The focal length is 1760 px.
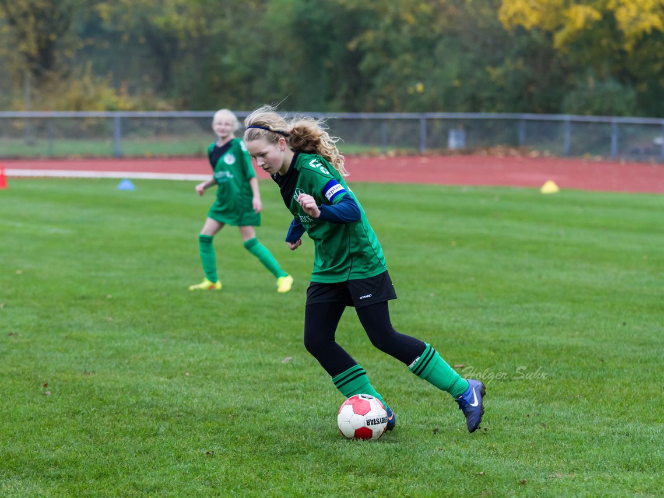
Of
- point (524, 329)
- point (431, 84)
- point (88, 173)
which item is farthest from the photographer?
point (431, 84)

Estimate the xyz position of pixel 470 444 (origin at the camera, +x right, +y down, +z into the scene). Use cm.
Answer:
(73, 103, 930)

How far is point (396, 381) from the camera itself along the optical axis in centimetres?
1193

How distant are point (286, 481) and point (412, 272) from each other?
481 inches

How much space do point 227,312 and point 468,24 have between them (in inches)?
2393

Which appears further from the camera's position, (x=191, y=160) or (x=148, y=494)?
(x=191, y=160)

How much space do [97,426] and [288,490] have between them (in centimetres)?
219

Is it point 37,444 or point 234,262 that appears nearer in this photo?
point 37,444

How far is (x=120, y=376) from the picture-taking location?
12106 mm

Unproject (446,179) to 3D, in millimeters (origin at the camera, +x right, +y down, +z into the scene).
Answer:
(3012, -1836, 46462)

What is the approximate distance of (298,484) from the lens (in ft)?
27.1

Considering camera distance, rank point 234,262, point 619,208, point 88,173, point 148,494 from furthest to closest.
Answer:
point 88,173
point 619,208
point 234,262
point 148,494

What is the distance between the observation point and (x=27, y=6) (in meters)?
76.0

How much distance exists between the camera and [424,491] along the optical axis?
8.01 meters

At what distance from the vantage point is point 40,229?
92.0 feet

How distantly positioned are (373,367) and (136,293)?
237 inches

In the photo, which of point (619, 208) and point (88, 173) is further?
point (88, 173)

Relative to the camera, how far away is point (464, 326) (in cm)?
1505

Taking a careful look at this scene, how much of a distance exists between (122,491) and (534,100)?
62.6m

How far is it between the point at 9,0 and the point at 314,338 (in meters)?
68.6

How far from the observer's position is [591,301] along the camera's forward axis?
17.1 meters

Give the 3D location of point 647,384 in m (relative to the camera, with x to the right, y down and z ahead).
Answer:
(2.06, 0.88, 11.52)

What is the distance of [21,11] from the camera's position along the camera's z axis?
7652cm
